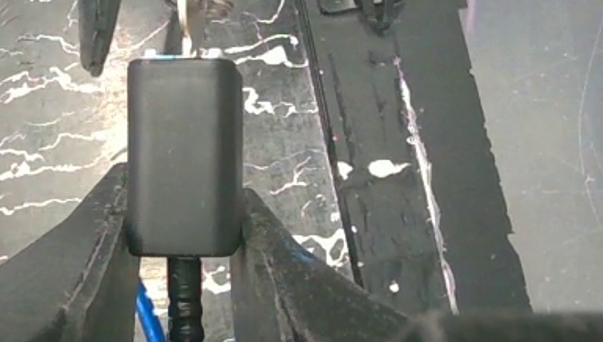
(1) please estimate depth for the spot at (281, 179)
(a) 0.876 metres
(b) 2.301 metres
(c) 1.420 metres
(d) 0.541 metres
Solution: d
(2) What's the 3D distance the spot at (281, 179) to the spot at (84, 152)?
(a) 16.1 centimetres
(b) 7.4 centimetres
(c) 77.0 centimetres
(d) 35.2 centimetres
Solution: a
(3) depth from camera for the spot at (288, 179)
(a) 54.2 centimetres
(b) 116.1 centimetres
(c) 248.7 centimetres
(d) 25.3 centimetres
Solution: a
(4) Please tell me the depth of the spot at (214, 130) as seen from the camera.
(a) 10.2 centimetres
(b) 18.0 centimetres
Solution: a
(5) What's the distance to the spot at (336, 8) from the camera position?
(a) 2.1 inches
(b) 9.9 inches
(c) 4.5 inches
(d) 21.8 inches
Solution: d
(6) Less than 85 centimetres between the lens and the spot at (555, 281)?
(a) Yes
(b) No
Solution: a
